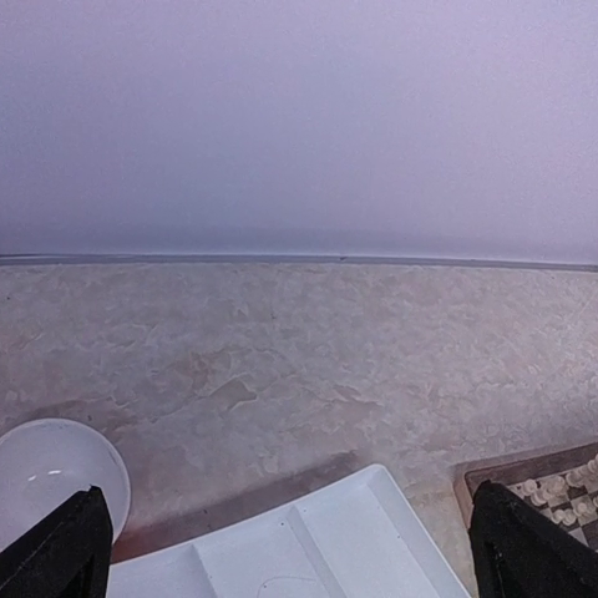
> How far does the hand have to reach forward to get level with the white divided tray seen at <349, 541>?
Roughly 5.3 inches ahead of the tips.
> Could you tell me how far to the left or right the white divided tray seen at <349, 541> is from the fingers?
Approximately 2.1 inches right.
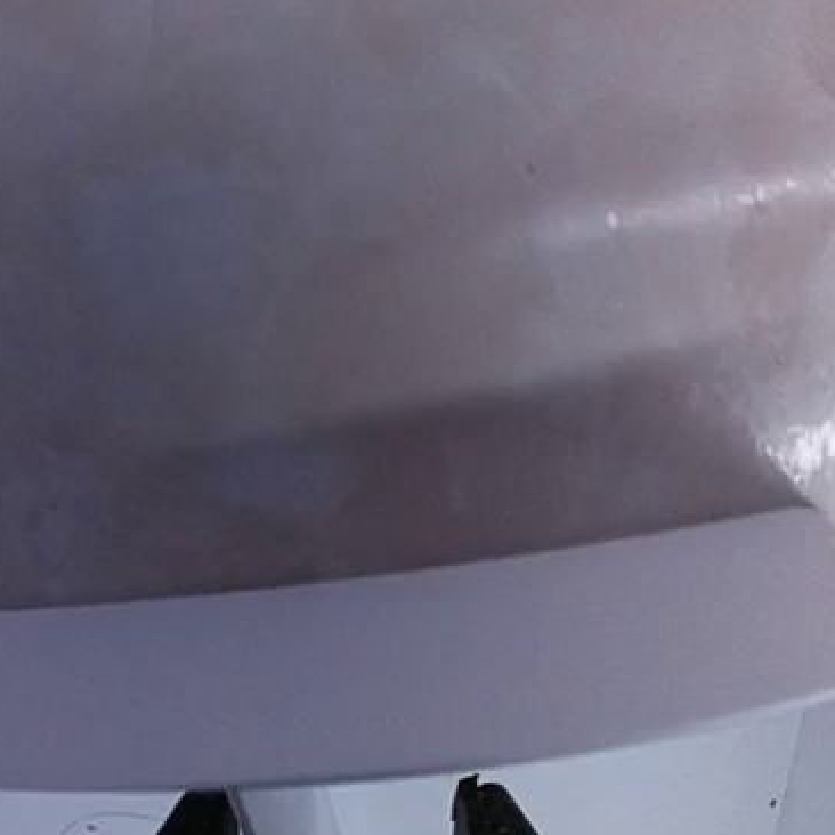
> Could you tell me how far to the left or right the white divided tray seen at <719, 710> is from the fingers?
Approximately 1.3 inches right.
